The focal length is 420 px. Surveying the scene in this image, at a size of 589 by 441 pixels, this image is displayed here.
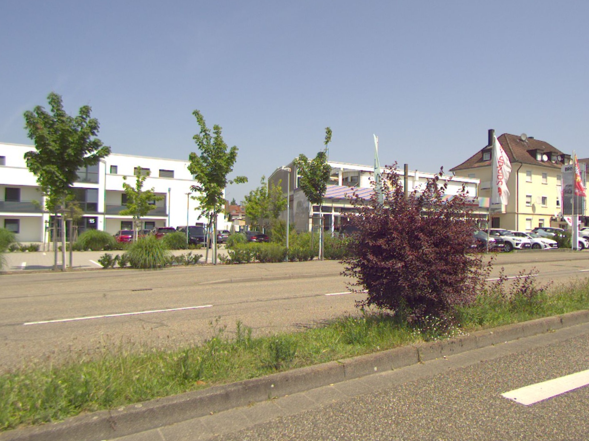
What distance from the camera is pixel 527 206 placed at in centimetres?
5102

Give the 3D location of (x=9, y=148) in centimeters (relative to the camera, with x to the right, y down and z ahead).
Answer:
(-2785, -674, 4189)

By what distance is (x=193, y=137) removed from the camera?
52.3 feet

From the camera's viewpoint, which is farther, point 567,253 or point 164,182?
point 164,182

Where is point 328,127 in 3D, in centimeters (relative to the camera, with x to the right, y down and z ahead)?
(154, -404, 1883)

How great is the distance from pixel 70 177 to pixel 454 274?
12392 mm

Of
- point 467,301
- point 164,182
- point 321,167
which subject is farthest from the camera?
point 164,182

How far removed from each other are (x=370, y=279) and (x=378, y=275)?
12 cm

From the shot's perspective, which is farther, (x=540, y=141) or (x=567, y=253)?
(x=540, y=141)

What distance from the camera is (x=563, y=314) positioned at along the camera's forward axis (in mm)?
6086

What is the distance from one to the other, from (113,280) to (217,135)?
6.36 m

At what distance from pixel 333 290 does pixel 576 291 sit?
4.91 metres

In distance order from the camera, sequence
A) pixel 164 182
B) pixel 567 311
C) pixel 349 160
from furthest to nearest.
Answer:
pixel 164 182 → pixel 349 160 → pixel 567 311

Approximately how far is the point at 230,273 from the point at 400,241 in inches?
340

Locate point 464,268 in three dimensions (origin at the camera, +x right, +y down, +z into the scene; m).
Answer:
(2.20, 0.59, 5.34)

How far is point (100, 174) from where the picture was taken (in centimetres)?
4426

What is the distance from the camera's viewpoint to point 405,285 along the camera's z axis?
15.9 feet

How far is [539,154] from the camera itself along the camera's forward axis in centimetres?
5297

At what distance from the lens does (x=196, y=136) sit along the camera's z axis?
15993 millimetres

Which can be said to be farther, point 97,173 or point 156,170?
point 156,170

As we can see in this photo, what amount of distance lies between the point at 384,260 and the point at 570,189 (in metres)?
31.2

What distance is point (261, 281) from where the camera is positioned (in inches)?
461

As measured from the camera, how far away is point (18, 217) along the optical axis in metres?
42.3
